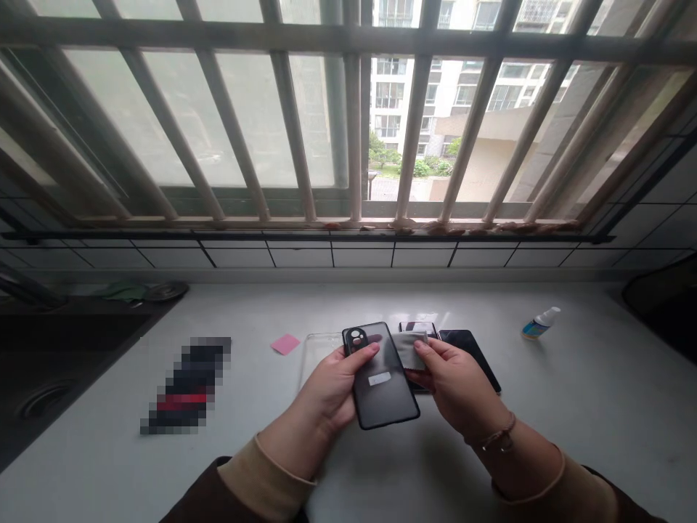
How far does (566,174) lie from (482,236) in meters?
0.22

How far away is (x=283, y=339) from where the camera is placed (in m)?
0.47

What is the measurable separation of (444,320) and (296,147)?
1.774ft

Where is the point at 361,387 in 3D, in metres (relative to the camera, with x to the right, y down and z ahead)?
(0.018, 0.226, 0.311)

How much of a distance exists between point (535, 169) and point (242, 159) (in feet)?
2.45

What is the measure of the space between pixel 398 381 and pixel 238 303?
0.43 meters

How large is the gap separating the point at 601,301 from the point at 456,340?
0.42 meters

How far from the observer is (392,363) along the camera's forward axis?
12.98 inches

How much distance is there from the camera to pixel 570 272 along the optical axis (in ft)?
1.89

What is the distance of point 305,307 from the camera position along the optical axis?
550 millimetres

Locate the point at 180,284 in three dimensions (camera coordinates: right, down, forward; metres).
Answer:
(-0.437, 0.082, 0.654)

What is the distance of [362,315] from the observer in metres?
0.52

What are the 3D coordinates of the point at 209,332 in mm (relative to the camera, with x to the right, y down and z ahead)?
(-272, 188, 484)

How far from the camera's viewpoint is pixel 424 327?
481 millimetres

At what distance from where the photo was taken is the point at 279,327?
49.5 centimetres

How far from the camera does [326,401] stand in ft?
0.92

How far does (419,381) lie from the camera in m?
0.32
